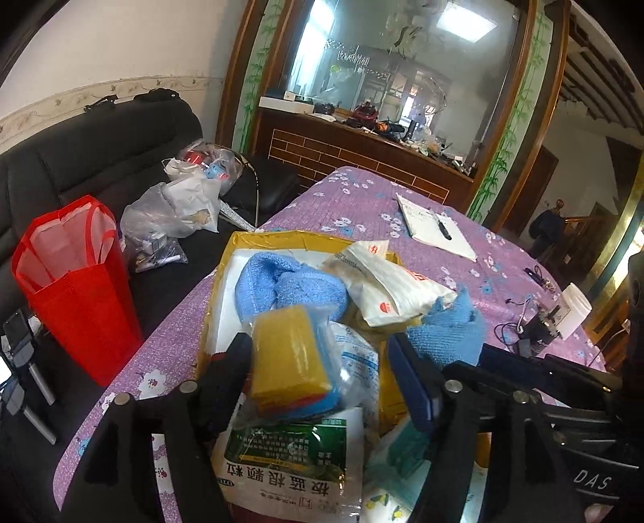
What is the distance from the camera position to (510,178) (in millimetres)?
1050

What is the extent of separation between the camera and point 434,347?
11.6 centimetres

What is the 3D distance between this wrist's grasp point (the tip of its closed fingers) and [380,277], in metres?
0.071

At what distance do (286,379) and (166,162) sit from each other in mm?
1068

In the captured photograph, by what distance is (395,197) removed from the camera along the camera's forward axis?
603mm

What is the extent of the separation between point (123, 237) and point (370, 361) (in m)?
0.735

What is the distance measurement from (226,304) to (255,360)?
0.103 m

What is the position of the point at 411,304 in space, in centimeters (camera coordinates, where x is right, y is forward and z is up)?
(6.1, 15.7, -2.2)

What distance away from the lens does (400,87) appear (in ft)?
3.310

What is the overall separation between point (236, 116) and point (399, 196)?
4.257 ft

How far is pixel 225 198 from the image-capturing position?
0.984m

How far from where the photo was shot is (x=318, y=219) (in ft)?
1.253

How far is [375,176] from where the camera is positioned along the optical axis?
685 mm

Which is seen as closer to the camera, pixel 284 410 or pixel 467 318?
pixel 284 410

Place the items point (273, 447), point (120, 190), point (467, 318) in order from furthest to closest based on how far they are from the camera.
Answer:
point (120, 190) > point (467, 318) > point (273, 447)

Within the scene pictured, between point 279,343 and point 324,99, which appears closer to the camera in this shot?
point 279,343

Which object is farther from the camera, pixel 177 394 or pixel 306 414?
pixel 306 414

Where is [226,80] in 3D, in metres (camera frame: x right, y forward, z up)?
(-0.547, 1.040, 1.103)

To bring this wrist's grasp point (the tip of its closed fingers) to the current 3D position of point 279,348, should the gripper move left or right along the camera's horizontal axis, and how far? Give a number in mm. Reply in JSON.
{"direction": "left", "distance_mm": 19}

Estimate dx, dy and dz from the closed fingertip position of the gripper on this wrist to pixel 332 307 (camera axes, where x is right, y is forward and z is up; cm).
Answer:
(0.9, 5.6, 0.7)

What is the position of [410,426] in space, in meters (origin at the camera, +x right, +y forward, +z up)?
(0.045, 0.101, -0.078)

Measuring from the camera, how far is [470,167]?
1.064m

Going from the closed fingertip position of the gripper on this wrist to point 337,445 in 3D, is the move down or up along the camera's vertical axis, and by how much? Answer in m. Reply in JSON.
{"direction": "down", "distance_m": 0.045}

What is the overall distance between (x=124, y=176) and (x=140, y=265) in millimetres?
433

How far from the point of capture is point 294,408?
0.311ft

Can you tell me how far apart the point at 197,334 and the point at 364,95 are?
1.418 meters

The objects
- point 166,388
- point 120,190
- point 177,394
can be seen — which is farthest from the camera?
point 120,190
